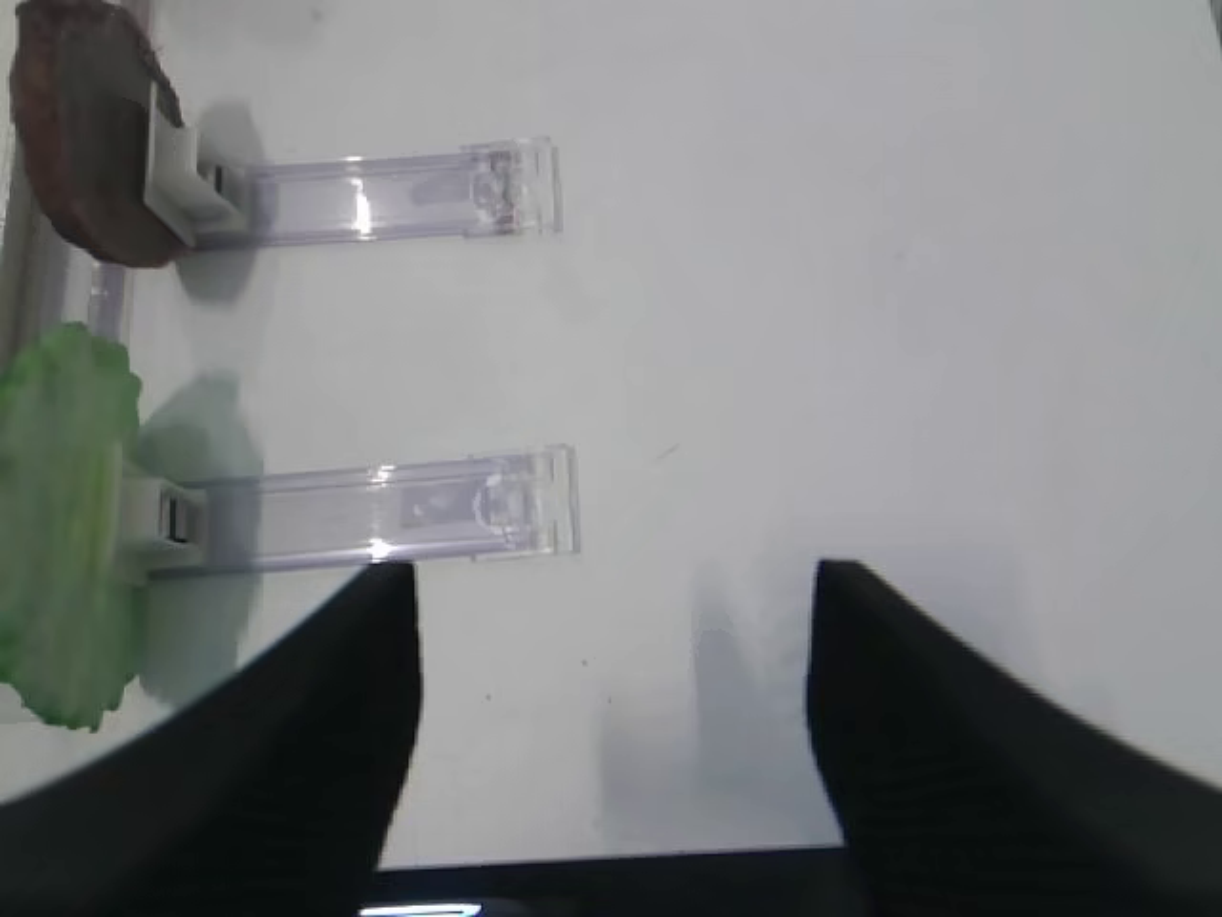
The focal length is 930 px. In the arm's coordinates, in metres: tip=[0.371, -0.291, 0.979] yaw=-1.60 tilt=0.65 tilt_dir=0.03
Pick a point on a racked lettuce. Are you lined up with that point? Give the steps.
Racked lettuce: pixel (62, 518)
Spot straight below the gripper: (637, 662)
Offset right in the image: about -0.160 m
Offset up in the image: about 0.037 m
Image right, in the arm's axes = (cos(yaw), sin(yaw)) = (cos(-1.60), sin(-1.60)) = (-0.029, -1.000)
Image up, in the arm's axes = (-sin(yaw), cos(yaw)) = (1.000, -0.029)
Move = offset right * image right + offset up * image up = -0.160 * (-0.029, -1.000) + 0.037 * (1.000, -0.029) = (0.042, 0.159) m
Goal = tip + move = (0.371, -0.291) + (0.042, 0.159) = (0.413, -0.132) m
Length of the move = sqrt(0.042^2 + 0.159^2) = 0.164 m
Lined up (within 0.02 m)? 0.164 >= 0.02, so no
